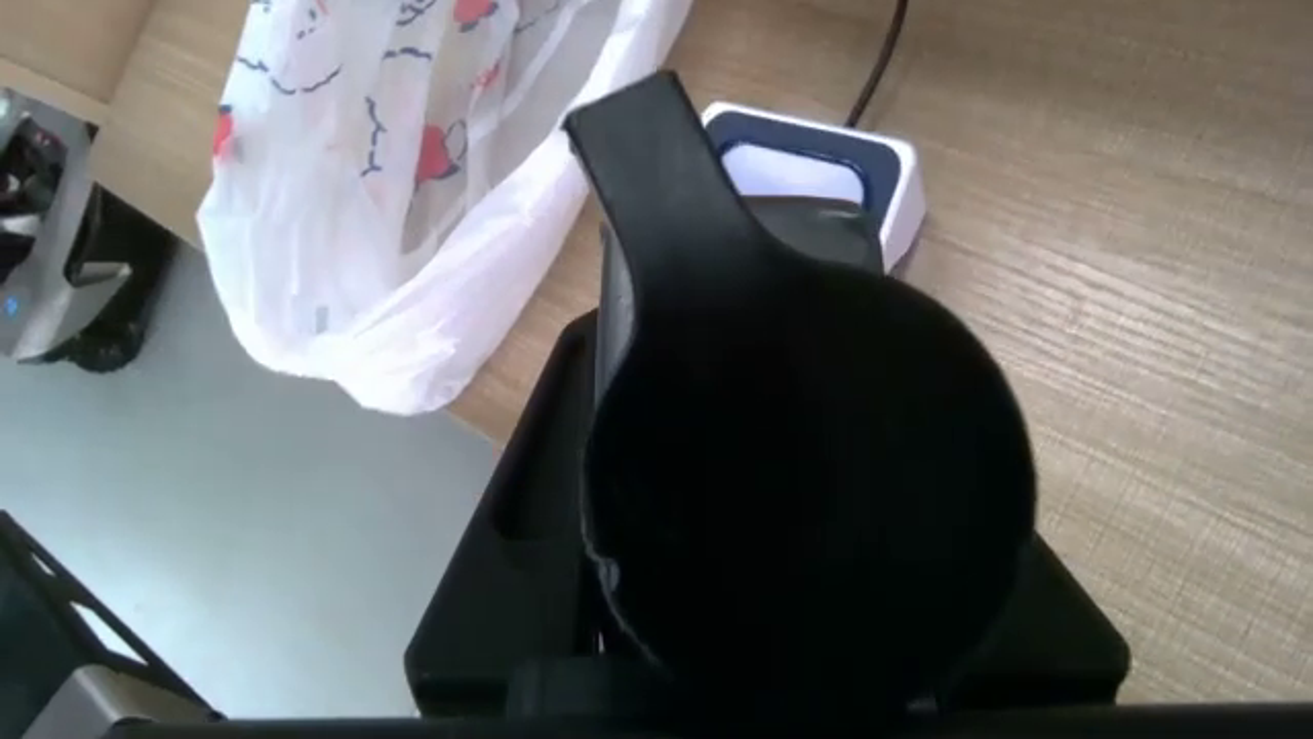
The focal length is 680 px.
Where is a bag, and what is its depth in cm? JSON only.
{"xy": [394, 198], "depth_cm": 39.8}
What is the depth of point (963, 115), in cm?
29.6
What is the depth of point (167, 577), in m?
1.402
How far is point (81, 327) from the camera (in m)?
1.427
